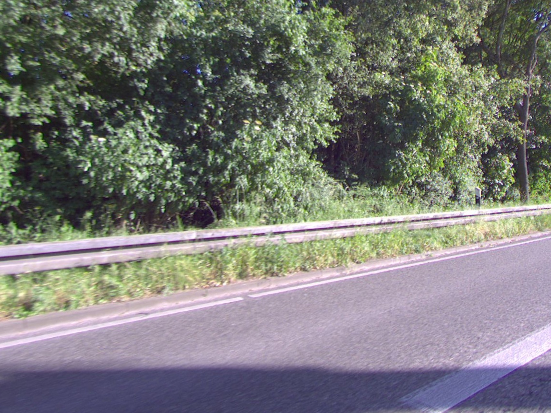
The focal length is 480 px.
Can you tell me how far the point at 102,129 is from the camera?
9186 millimetres

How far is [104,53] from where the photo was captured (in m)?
7.96

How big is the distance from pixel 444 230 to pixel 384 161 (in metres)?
3.68

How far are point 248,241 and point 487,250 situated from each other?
18.2 ft

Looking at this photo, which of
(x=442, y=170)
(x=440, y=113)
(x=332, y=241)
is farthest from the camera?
(x=442, y=170)

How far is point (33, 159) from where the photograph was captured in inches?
360

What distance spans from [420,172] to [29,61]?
404 inches

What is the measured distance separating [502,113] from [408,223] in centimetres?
1277

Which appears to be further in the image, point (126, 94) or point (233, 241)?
point (126, 94)

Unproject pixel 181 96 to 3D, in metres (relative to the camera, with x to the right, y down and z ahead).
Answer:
(-1.82, -2.07, 9.21)

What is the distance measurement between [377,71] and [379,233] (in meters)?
6.12

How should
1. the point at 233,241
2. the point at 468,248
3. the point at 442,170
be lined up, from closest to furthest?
1. the point at 233,241
2. the point at 468,248
3. the point at 442,170

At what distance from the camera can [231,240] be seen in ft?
21.0

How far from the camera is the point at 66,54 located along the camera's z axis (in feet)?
25.7

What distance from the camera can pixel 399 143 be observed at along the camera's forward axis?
14.5 meters

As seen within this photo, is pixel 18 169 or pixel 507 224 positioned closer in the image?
pixel 18 169

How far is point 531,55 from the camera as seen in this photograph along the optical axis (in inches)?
723

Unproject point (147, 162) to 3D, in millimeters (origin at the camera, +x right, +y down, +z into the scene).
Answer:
(-2388, -794, 8924)

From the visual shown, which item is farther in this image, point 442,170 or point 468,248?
point 442,170

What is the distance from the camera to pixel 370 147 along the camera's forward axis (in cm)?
1358

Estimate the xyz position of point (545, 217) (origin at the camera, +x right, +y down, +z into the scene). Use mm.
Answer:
(7868, 303, 13665)

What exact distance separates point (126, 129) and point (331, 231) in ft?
13.6

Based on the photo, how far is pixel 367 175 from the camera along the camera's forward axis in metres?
13.6
